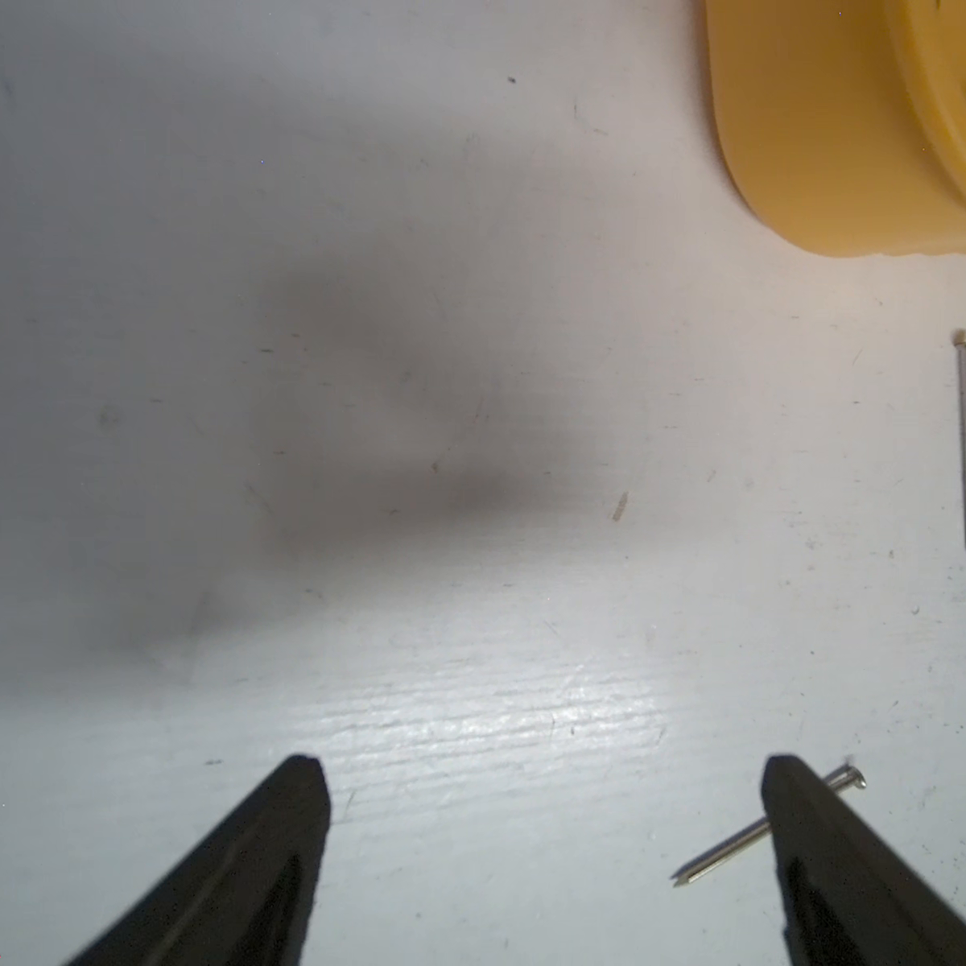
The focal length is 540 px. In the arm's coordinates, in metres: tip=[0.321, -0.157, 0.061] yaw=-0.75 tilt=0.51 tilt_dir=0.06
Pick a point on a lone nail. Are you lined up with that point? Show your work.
Lone nail: at (731, 850)
Going straight down, the gripper lands at: (482, 661)
Error right in the image ≈ 0.082 m
Error up in the image ≈ -0.073 m
Image right, in the arm's axes = (cos(yaw), sin(yaw)) = (cos(-0.75), sin(-0.75)) = (0.732, -0.682)
Image up, in the arm's axes = (-sin(yaw), cos(yaw)) = (0.682, 0.732)
Move = error right × image right + error up × image up = 0.082 × (0.732, -0.682) + (-0.073) × (0.682, 0.732) = (0.010, -0.109) m
New position = tip + move = (0.321, -0.157) + (0.010, -0.109) = (0.331, -0.266) m
Distance to move = √(0.010² + (-0.109)²) = 0.109 m
Lined up (within 0.02 m)? 0.109 ≥ 0.02, so no
